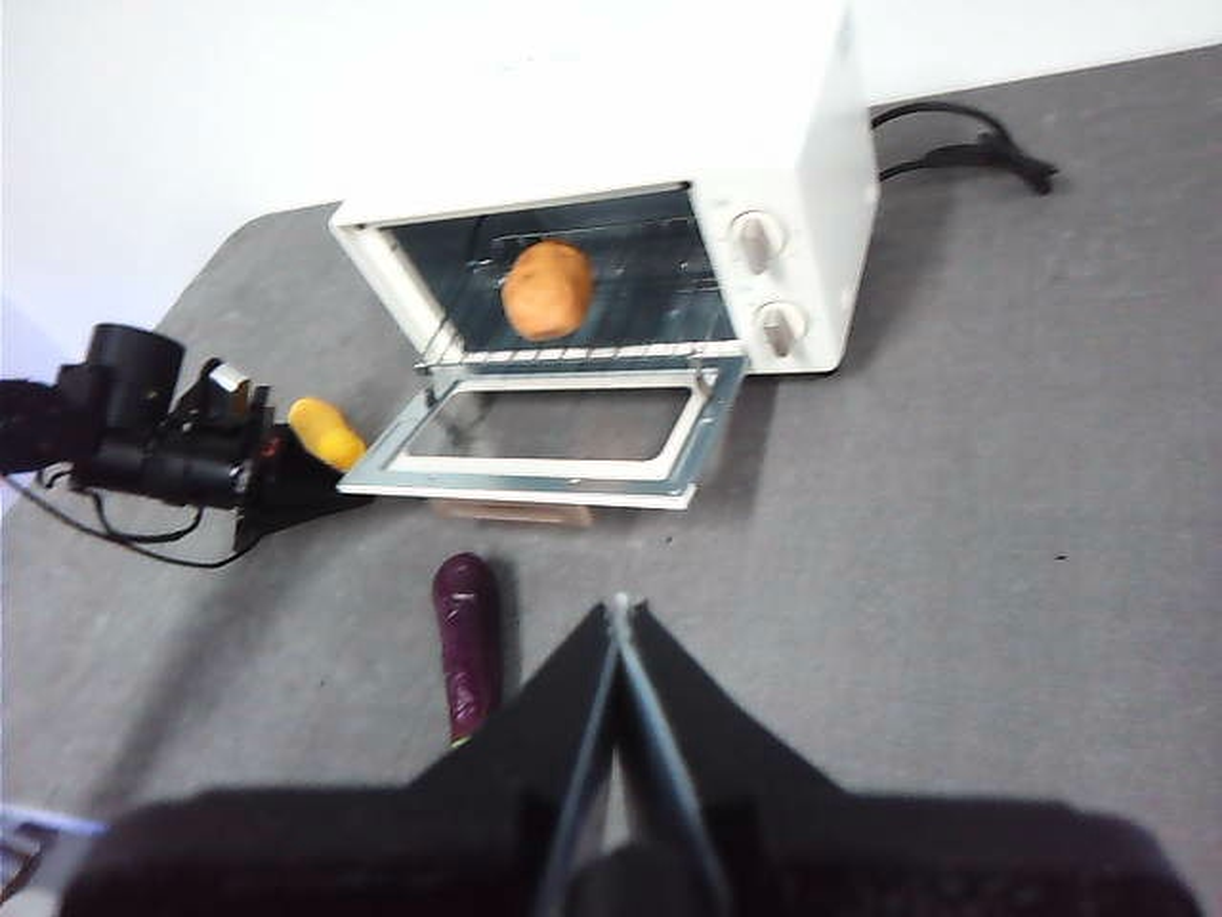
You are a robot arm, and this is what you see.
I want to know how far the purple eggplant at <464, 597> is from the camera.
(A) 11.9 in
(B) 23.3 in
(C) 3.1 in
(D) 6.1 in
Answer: (B)
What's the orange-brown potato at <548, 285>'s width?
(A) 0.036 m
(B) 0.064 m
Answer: (B)
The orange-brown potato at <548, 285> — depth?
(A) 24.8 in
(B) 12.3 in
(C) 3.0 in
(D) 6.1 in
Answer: (A)
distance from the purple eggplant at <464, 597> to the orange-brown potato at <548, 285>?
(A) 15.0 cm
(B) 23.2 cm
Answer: (B)
